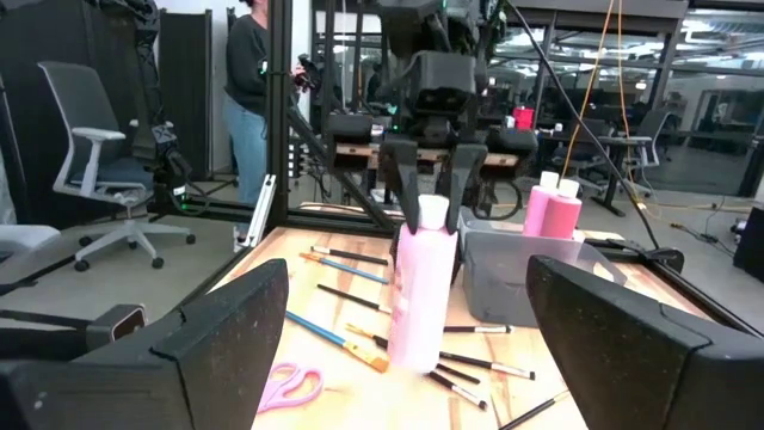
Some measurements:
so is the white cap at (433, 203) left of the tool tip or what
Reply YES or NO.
NO

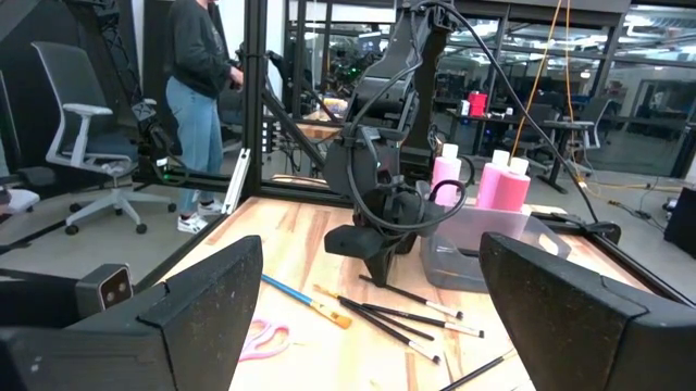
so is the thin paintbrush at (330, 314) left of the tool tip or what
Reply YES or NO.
YES

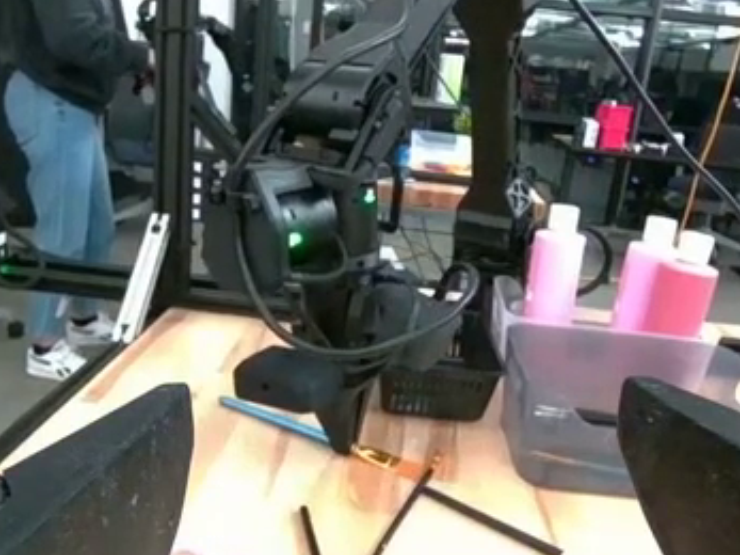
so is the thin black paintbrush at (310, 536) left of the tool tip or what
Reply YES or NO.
YES

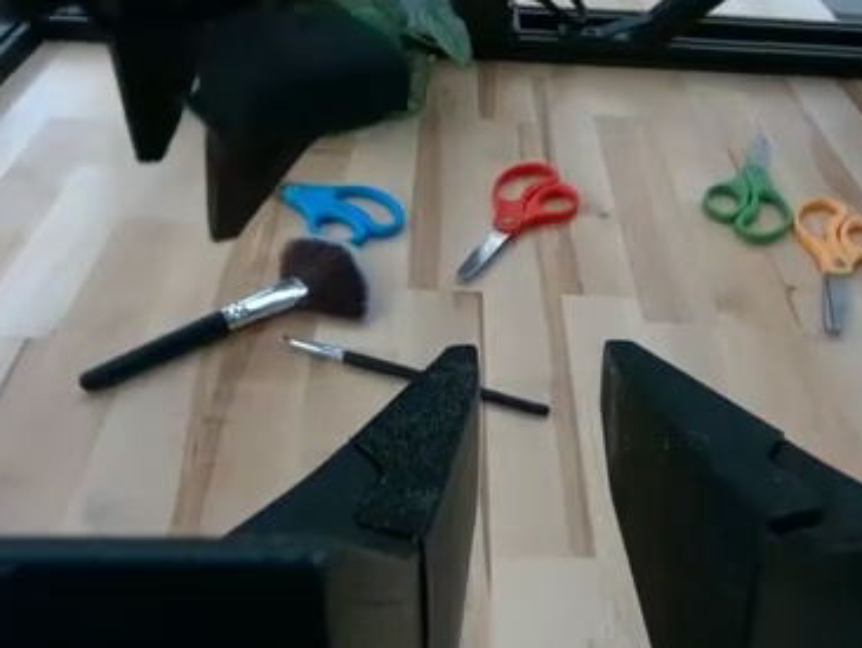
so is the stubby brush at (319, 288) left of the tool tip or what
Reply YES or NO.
YES

